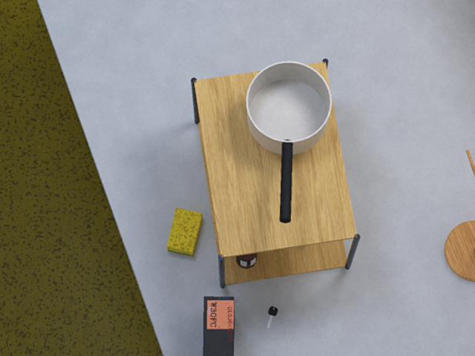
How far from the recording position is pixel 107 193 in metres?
3.244

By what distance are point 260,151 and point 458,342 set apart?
61.3cm

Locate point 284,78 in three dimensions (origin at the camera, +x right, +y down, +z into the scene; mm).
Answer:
(97, -204, 3020)

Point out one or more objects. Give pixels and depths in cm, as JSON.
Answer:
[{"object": "pot", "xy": [288, 116], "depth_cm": 300.1}]

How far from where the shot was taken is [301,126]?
2.994 metres

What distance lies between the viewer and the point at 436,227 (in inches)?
126.83

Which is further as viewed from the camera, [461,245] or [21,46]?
[21,46]

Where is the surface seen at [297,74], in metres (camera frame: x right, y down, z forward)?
(0.123, -0.211, 2.989)

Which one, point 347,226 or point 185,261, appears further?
point 185,261

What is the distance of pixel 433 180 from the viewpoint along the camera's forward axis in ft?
10.666

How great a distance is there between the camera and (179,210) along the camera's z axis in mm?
3194

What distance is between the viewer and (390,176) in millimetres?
3253

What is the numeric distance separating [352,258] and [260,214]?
26.6 cm

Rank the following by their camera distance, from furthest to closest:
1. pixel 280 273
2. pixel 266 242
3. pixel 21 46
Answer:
pixel 21 46
pixel 280 273
pixel 266 242

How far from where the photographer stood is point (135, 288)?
3.941 m

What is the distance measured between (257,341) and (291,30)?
28.33 inches

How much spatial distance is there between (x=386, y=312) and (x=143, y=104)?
2.341ft

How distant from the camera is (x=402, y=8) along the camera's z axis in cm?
336.4
